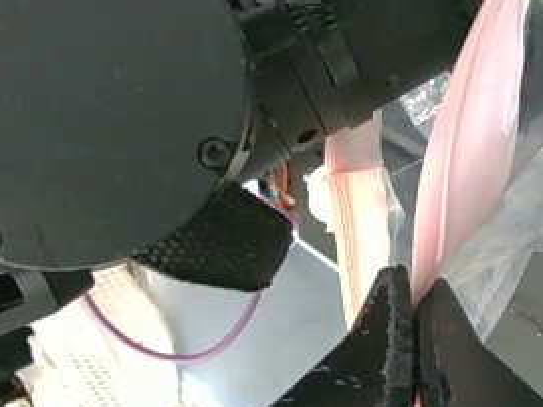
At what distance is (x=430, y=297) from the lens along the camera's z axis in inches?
5.02

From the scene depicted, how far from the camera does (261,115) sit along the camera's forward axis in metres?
0.193

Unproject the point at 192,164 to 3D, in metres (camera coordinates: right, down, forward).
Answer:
(-0.013, -0.007, 0.136)

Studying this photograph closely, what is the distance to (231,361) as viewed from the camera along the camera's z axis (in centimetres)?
88.5

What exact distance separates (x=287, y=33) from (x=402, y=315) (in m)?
0.089

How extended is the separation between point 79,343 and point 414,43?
906 mm

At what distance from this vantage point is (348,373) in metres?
0.096

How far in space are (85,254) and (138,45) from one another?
35 mm

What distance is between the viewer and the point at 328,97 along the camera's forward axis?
19.4 cm

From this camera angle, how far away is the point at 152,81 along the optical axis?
0.131 m

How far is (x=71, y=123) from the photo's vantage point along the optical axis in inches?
5.23

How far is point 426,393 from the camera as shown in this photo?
89 mm

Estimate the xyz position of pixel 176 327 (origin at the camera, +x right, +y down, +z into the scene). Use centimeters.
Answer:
(-10.8, 14.6, 97.5)

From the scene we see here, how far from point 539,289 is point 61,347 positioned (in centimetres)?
76.0

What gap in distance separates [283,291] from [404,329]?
23.95 inches

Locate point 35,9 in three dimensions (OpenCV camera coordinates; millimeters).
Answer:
(-34, -29, 123)

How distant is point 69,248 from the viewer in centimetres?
13.6

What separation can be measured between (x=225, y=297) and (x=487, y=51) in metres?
0.718
